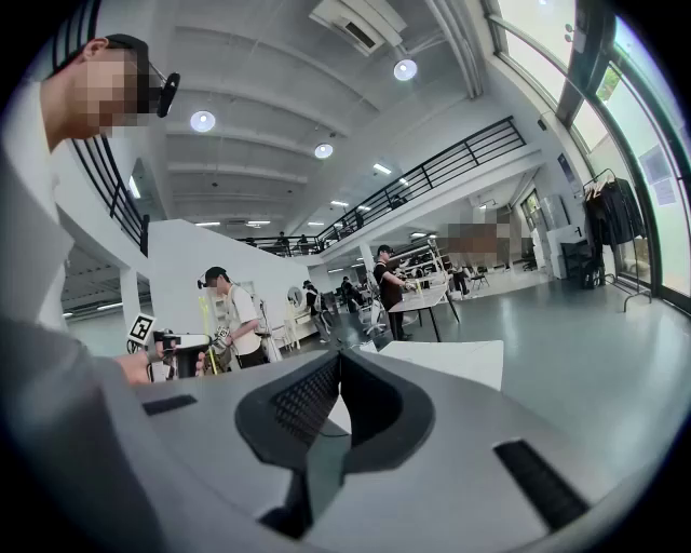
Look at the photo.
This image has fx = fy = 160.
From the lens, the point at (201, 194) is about 5.0 meters away.
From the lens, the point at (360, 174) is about 5.8 meters away.
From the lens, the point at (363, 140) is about 4.7 meters away.
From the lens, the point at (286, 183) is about 6.4 meters away.
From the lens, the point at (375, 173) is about 6.4 meters away.
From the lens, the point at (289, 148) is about 4.7 meters away.
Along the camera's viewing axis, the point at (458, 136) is 2.8 meters out.
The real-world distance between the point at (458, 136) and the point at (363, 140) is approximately 3.1 meters.
